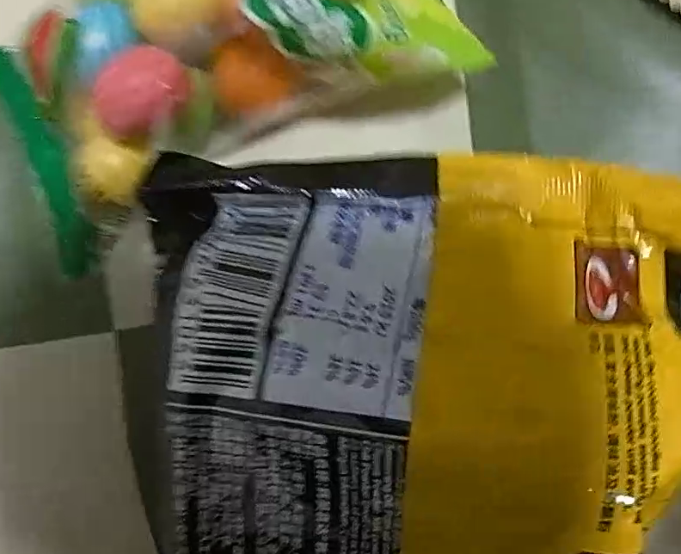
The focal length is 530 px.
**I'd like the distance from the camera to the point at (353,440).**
Its depth is about 3.1 inches.

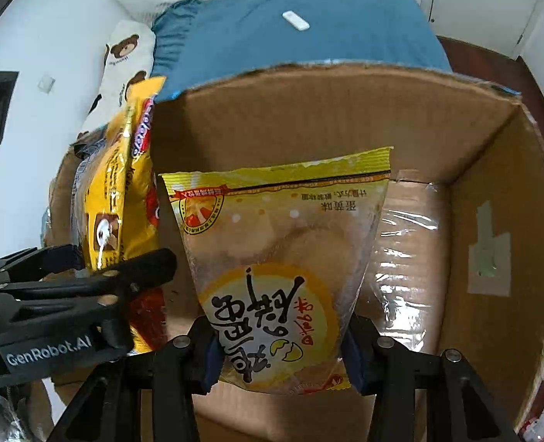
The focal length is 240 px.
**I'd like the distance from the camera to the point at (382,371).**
Its depth is about 2.4 inches.

